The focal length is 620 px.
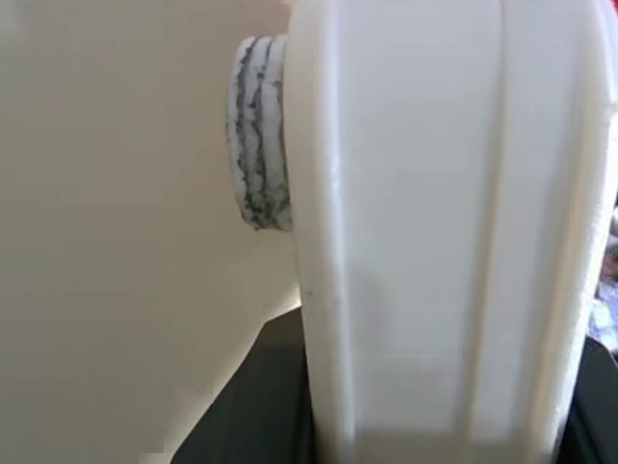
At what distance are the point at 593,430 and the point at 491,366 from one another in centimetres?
1.4

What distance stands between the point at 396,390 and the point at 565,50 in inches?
1.43

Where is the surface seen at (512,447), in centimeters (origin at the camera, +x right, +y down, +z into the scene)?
(2.1, 2.2, 6.0)

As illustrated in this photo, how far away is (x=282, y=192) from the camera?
2.63 inches

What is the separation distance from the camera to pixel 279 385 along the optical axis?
2.71 inches

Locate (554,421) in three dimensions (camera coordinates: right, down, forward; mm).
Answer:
(25, 19, 59)

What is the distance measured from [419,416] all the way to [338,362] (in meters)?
0.010

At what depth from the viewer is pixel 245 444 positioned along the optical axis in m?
0.062

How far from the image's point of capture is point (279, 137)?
0.216ft

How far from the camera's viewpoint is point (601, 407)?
0.206ft

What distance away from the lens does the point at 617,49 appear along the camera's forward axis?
0.057 m

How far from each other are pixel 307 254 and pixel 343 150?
0.035 feet

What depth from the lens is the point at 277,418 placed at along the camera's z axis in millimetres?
64

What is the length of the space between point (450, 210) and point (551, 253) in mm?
11

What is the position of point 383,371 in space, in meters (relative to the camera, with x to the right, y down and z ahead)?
(0.007, 0.014, 0.060)

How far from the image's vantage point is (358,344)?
6.0cm

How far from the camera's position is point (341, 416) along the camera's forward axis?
0.202 ft
